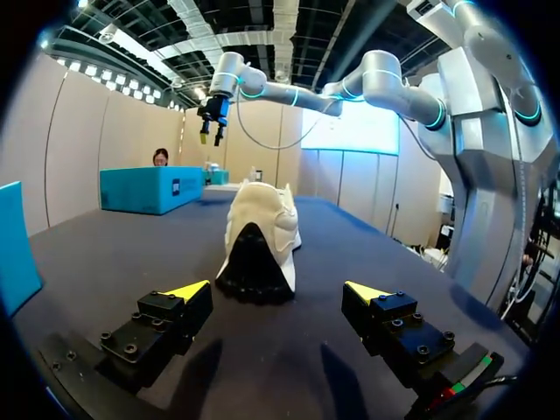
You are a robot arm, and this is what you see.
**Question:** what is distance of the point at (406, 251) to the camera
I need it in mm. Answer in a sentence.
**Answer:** From where the picture was taken, the point at (406, 251) is about 339mm away.

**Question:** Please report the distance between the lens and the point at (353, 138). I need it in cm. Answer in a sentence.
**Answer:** The estimated depth of the point at (353, 138) from the camera is 156.6cm.

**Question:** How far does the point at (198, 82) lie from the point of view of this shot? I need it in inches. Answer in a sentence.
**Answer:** The z-distance from the camera to the point at (198, 82) is 173.9in.

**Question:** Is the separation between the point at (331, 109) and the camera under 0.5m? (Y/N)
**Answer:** N

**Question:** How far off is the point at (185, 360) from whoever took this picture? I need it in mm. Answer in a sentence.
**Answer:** Looking through the camera, the point at (185, 360) is about 93mm away.

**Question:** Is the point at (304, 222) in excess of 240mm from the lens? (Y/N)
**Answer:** Y

